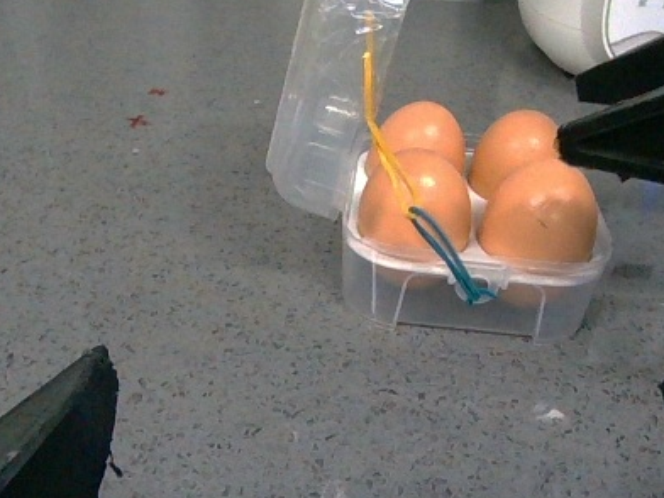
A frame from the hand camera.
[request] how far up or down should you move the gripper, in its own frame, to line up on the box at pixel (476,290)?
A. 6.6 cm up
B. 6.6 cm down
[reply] B
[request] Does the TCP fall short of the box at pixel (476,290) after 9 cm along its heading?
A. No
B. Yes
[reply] B
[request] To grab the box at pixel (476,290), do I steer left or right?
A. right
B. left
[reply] A
